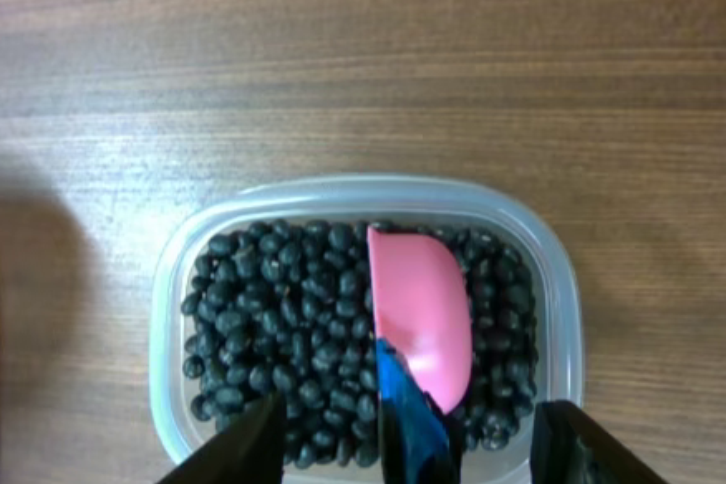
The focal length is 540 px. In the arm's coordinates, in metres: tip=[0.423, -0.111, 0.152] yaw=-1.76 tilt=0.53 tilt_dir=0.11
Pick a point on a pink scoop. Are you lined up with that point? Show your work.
Pink scoop: pixel (420, 309)
Going straight down, the gripper lands at: (465, 345)
Gap right in the picture ≈ -0.016 m
Gap up in the picture ≈ 0.012 m
Picture right, in the arm's axes = (cos(yaw), sin(yaw)) = (cos(-1.76), sin(-1.76)) = (-0.188, -0.982)
Picture up, in the arm's axes = (-sin(yaw), cos(yaw)) = (0.982, -0.188)
Move = gap right × picture right + gap up × picture up = -0.016 × (-0.188, -0.982) + 0.012 × (0.982, -0.188) = (0.015, 0.013) m
New position = tip + move = (0.423, -0.111) + (0.015, 0.013) = (0.438, -0.098) m
Distance to move = √(0.015² + 0.013²) = 0.01985 m
Lined up (within 0.02 m)? 0.01985 < 0.02, so yes
